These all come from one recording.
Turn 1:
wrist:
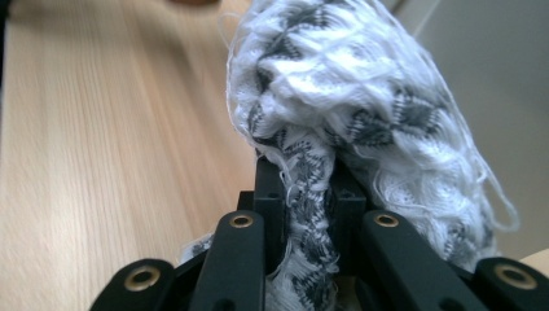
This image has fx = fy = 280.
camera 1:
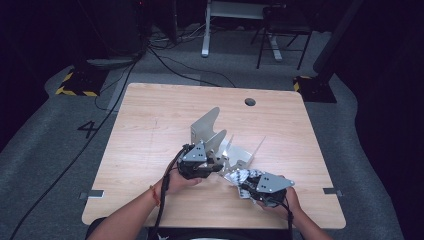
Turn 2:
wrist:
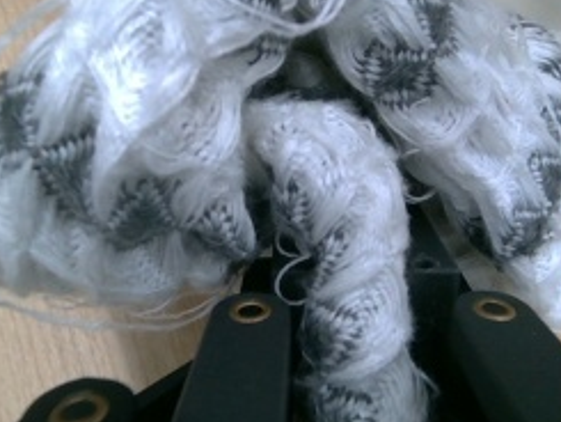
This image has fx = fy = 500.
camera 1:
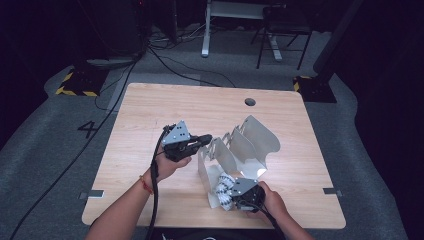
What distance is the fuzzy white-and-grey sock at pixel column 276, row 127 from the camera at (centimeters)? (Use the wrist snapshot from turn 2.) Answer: 7.1 cm, roughly.
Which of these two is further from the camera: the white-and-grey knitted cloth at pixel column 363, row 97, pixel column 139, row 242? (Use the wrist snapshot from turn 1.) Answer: Farther: pixel column 139, row 242
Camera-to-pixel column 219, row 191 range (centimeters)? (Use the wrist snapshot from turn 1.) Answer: That's 17.1 cm.
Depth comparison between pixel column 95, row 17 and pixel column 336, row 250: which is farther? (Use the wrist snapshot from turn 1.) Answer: The farther one is pixel column 95, row 17.
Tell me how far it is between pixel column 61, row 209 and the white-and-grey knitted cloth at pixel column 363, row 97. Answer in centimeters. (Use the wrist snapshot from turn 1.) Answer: Roughly 15.5 cm in a straight line.
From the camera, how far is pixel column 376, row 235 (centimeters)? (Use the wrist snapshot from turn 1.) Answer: The depth is 6.4 cm.
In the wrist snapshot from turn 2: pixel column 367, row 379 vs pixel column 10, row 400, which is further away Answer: Pixel column 10, row 400, by depth.
